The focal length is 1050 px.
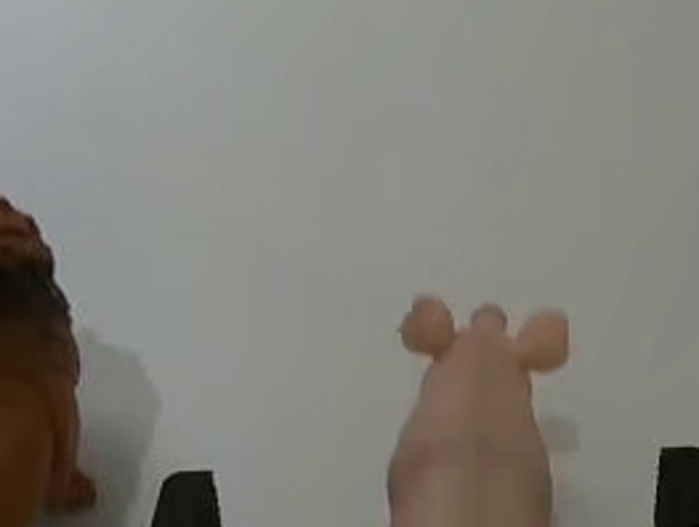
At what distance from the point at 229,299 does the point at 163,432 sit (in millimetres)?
35

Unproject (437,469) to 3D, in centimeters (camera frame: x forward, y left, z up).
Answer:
(18.5, -1.6, -3.6)

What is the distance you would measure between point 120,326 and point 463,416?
92mm

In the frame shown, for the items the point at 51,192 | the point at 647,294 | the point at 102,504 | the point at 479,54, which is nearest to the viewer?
the point at 102,504

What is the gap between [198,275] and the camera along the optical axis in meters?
0.250

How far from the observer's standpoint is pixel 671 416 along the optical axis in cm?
22.5

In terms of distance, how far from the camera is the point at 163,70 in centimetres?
28.8

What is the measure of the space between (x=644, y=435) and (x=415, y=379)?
5.1cm

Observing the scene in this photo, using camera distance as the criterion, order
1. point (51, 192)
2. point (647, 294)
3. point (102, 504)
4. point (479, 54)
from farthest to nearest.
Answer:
point (479, 54), point (51, 192), point (647, 294), point (102, 504)

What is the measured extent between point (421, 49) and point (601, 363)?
107 millimetres

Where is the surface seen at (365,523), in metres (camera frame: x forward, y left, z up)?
(0.215, -0.003, -0.053)

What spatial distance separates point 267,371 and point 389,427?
0.030 metres

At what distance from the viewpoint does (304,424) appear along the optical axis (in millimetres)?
228

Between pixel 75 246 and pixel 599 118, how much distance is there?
0.137 m

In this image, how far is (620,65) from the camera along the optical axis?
0.284 meters

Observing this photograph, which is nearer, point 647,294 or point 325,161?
point 647,294

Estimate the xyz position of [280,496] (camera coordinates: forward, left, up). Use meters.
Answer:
(0.219, 0.014, -0.048)

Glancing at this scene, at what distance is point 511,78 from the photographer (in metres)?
0.283

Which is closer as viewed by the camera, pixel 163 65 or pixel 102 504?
pixel 102 504

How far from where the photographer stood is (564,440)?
0.223 m

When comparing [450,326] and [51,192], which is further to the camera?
[51,192]

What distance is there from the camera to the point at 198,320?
243mm

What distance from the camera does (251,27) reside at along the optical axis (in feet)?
0.974
